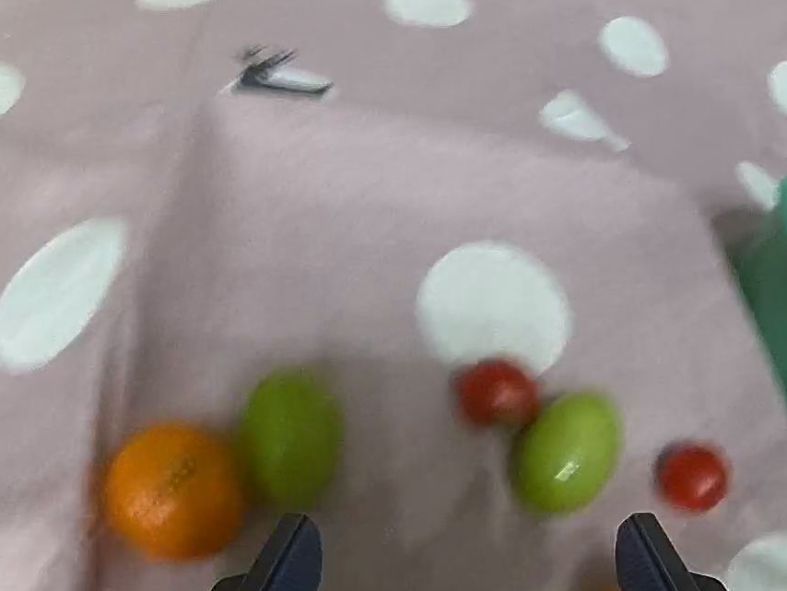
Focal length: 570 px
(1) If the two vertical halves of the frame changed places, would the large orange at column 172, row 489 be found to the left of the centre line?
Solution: no
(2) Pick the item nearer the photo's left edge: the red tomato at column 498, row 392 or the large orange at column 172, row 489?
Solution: the large orange
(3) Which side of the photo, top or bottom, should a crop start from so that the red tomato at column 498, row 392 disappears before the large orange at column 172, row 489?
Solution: top
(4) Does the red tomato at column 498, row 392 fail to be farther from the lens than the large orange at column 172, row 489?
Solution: no
